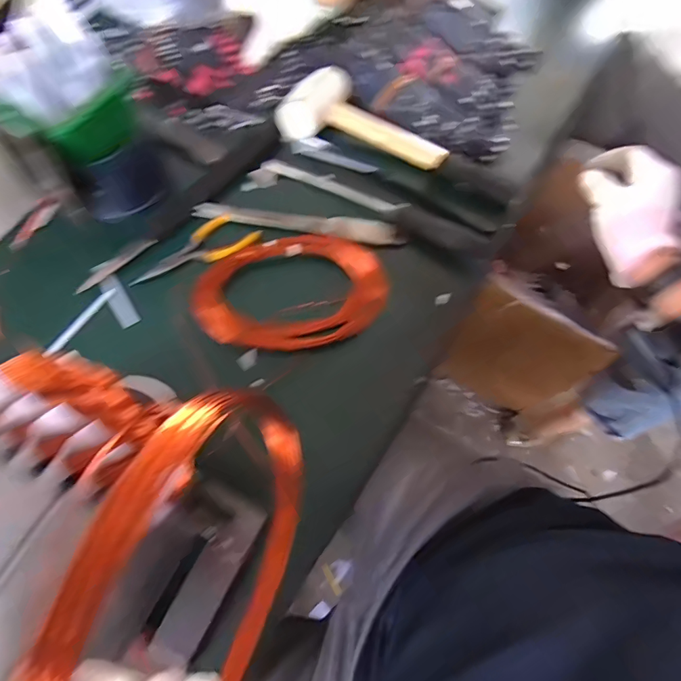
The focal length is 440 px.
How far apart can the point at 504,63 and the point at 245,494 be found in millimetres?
549

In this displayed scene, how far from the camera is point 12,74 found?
35.3 cm

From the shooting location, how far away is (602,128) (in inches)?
35.85

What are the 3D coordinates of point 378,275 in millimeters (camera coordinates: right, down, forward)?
(36, -63, 423)

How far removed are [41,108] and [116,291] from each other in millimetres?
162

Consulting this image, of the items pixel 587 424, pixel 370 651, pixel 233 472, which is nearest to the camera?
pixel 233 472

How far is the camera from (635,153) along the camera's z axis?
43.4 centimetres

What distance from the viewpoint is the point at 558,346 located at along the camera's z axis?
84.1 cm

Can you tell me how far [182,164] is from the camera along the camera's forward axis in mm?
481

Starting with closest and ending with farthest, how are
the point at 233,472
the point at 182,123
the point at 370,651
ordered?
the point at 233,472 → the point at 370,651 → the point at 182,123

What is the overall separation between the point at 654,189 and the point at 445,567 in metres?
0.43

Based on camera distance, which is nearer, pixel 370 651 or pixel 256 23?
pixel 370 651

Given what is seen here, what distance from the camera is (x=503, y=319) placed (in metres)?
0.84

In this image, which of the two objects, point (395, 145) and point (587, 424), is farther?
point (587, 424)

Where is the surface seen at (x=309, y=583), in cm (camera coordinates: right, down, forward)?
(-7.4, 58.0, 104.6)

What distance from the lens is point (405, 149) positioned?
46.7cm

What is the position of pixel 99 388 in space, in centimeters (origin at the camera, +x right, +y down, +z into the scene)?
(-11.8, 2.4, 21.4)

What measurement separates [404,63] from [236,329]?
1.201ft

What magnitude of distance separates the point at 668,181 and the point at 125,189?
543 millimetres

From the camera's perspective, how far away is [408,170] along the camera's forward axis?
472 mm

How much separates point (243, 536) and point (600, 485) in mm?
1062

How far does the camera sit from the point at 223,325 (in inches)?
15.68

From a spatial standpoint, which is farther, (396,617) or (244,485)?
(396,617)
